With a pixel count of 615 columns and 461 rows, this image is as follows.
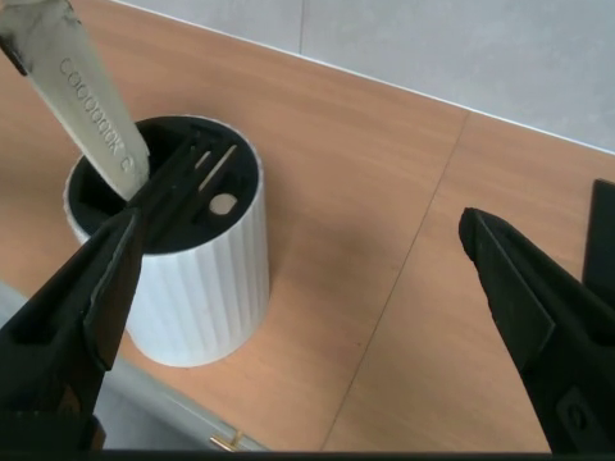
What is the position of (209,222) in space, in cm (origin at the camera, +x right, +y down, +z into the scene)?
(-6.9, -0.6, 28.9)

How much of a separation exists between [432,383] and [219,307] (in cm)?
24.1

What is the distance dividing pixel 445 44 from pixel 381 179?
25.7 centimetres

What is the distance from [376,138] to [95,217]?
47.5 cm

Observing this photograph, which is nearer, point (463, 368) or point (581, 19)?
point (463, 368)

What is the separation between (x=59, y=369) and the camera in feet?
0.222

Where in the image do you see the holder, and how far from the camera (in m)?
(192, 301), 0.316 m

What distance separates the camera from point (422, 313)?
48.8 centimetres

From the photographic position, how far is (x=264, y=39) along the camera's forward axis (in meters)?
0.809

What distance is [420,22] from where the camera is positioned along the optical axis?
669 mm

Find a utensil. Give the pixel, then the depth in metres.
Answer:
(77, 83), 0.239 metres

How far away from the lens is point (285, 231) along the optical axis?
543mm

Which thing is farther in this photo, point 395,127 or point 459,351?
point 395,127

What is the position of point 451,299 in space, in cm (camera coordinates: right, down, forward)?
(16.6, 8.0, 50.3)

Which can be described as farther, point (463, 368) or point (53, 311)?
point (463, 368)

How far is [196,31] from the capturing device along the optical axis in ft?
2.750

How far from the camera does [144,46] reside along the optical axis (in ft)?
2.598

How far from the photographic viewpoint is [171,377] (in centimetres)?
42.2

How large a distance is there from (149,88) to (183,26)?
224mm
